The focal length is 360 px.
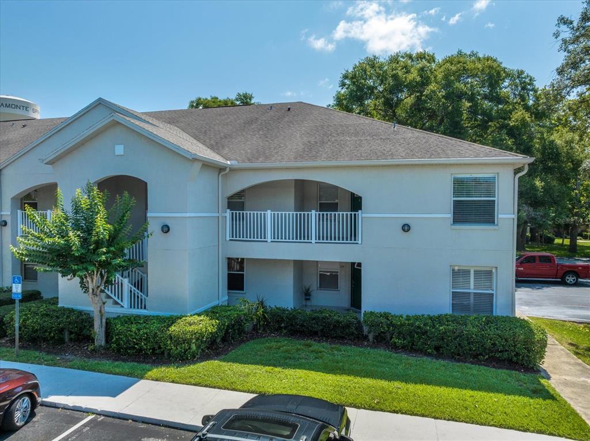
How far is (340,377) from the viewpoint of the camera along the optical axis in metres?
7.61

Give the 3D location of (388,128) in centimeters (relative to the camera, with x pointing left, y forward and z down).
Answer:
(-337, 1310, -335)

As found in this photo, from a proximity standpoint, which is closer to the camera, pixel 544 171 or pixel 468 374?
pixel 468 374

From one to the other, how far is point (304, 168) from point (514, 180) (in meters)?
6.19

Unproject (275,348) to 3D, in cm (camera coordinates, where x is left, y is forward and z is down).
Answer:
(50, 947, 335)

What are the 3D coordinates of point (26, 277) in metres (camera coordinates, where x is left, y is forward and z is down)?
(11.24, 15.15, 2.37)

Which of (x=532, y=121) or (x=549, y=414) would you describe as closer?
(x=549, y=414)

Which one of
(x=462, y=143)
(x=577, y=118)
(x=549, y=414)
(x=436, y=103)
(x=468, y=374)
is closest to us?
(x=549, y=414)

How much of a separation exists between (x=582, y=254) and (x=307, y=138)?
32.2m

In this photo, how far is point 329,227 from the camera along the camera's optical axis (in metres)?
12.7

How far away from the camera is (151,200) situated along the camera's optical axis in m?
10.8

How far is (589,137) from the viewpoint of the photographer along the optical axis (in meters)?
19.0

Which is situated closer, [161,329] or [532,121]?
[161,329]

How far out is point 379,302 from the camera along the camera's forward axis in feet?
37.2

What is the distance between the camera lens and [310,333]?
1077cm

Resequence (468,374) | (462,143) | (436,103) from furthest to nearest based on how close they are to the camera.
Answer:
(436,103) → (462,143) → (468,374)

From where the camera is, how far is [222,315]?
33.2ft

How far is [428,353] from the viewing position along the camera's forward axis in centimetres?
945

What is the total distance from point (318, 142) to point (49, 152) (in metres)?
10.3

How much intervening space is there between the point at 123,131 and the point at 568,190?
2969 cm

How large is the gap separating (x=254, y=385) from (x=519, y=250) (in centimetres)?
3128

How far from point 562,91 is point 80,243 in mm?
16863

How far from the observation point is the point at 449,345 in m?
9.14
